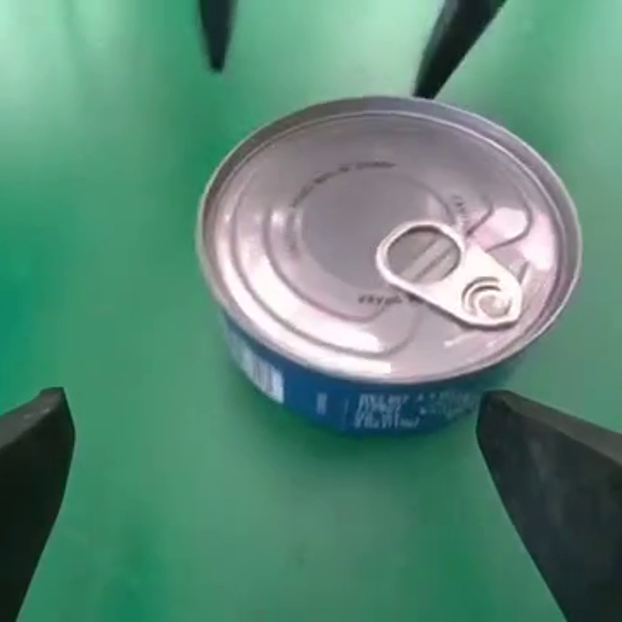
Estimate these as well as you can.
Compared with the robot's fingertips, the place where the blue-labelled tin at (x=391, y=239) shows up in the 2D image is higher.
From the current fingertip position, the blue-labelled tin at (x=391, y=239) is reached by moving 2.6 cm right, 2.9 cm up and 2.6 cm forward.
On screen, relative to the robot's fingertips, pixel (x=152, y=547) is lower.
